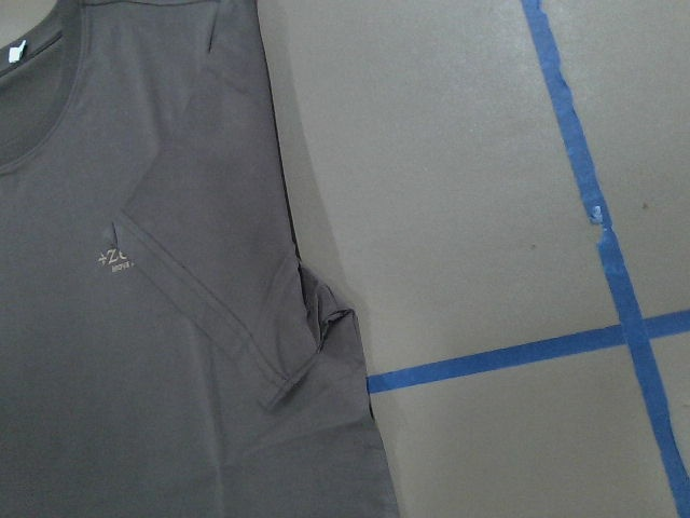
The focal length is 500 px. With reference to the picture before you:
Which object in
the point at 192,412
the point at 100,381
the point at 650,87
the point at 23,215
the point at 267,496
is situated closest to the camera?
the point at 650,87

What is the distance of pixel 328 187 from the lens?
29.9cm

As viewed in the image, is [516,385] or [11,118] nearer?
[516,385]

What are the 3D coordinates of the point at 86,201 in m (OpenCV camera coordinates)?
(-0.186, -0.040, 0.358)

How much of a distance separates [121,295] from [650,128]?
331mm

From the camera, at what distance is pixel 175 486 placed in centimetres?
31.7

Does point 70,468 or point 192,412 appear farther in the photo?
point 70,468

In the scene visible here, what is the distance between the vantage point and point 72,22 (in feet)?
1.230

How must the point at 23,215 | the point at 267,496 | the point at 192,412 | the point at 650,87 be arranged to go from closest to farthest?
the point at 650,87
the point at 267,496
the point at 192,412
the point at 23,215

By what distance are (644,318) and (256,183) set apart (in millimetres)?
226

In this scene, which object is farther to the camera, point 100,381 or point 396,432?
point 100,381

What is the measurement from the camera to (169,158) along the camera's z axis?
1.106 feet

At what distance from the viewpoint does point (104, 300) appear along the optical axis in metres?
0.346

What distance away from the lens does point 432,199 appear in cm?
27.8

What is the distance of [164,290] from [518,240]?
223 millimetres

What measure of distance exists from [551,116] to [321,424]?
21.1 cm

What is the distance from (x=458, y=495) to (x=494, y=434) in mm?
38

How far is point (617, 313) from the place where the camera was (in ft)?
0.800

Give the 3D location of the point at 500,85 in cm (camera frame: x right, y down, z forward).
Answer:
(8.4, -9.3, 27.0)

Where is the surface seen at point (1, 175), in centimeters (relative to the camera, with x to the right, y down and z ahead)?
(-27.0, -6.4, 38.8)

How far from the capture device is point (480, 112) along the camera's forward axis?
0.895ft

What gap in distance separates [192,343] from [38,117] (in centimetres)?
22.1

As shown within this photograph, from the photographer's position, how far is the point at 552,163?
0.258 meters
